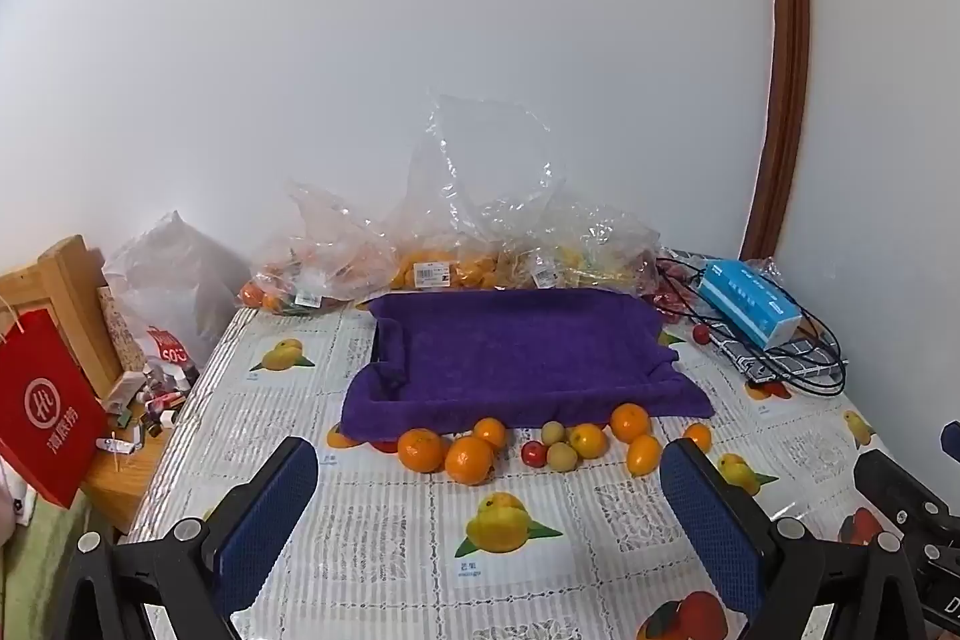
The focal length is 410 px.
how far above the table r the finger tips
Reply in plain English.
The tips are 21.0 centimetres up.

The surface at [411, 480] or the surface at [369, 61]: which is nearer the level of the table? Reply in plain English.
It's the surface at [411, 480].

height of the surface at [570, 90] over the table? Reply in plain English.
Its height is 29.5 centimetres.

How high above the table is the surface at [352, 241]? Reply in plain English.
Its height is 11.6 centimetres.

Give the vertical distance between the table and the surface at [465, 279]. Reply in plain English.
It's 2.7 centimetres up.

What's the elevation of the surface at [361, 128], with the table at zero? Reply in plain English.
It's 23.3 centimetres up.

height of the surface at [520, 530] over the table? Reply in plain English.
Its height is 0.0 centimetres.

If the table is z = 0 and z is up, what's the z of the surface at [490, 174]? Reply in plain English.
Its height is 18.9 centimetres.

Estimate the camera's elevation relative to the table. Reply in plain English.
The camera is at 31.2 centimetres.

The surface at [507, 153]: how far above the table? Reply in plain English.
It's 21.2 centimetres up.

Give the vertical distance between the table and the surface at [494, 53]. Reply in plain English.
Its height is 34.9 centimetres.

